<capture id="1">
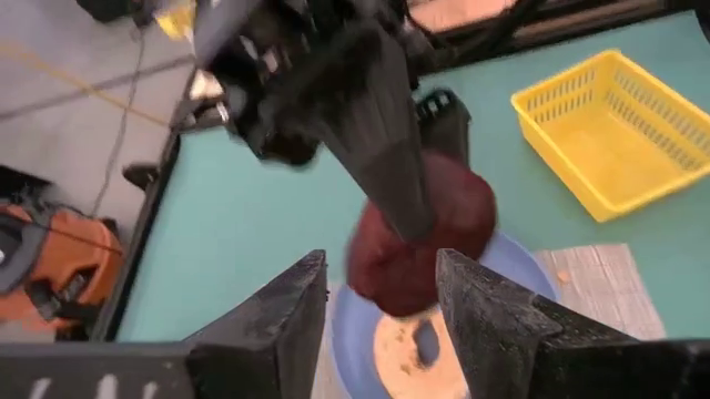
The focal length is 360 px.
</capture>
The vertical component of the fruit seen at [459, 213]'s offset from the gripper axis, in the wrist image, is 0.3 centimeters up.
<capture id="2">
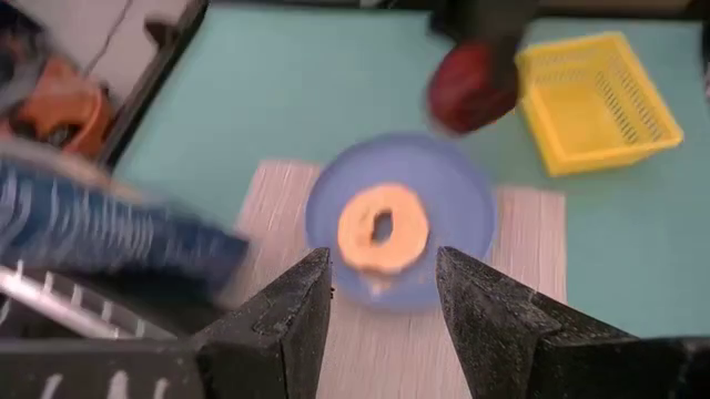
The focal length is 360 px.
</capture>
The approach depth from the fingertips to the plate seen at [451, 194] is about 27.3 centimeters.
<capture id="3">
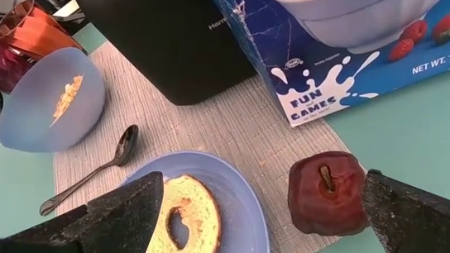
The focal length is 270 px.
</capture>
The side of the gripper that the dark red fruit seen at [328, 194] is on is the right.
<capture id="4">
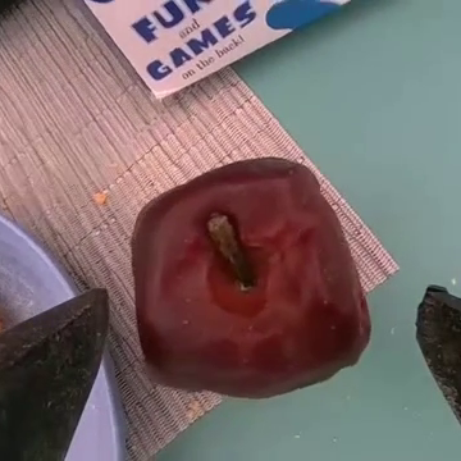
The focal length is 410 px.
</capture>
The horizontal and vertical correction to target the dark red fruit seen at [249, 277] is 0.4 centimeters to the left and 1.6 centimeters up.
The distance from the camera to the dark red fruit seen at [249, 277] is 8.8 centimeters.
